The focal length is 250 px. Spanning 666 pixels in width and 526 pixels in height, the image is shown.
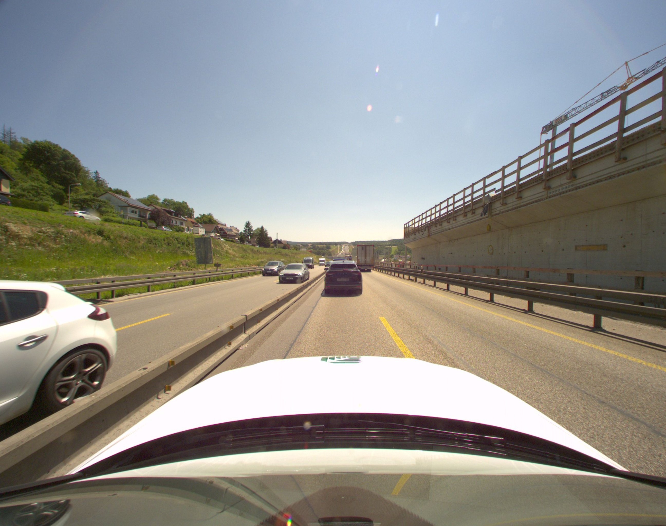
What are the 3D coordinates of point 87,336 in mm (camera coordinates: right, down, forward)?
(-2777, 821, 2766)

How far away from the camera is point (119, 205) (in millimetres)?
68321

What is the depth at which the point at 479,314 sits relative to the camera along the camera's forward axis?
711 centimetres

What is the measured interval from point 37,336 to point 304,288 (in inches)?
399

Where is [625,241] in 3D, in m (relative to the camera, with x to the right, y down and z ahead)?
(9.78, -0.68, 8.46)

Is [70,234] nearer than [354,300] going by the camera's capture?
No

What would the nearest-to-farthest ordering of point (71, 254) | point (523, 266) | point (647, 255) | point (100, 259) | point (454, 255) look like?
1. point (647, 255)
2. point (523, 266)
3. point (454, 255)
4. point (71, 254)
5. point (100, 259)

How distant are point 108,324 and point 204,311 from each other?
516 centimetres

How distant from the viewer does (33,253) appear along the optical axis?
21384mm

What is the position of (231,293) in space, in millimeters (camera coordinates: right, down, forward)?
(-5260, 1581, 12386)

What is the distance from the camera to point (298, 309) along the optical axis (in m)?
8.17

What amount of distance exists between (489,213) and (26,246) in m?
37.1

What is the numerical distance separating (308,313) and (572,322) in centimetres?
684

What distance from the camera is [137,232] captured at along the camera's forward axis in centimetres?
4179

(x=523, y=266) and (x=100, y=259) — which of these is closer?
(x=523, y=266)

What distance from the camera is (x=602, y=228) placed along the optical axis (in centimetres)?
925

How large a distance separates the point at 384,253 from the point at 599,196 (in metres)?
51.0

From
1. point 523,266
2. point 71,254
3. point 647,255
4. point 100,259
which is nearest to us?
point 647,255

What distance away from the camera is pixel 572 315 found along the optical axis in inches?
274

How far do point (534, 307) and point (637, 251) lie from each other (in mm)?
3790

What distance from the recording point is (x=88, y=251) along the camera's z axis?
26.4 metres

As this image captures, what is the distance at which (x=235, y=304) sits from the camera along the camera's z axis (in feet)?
30.6

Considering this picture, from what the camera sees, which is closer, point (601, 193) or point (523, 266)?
point (601, 193)
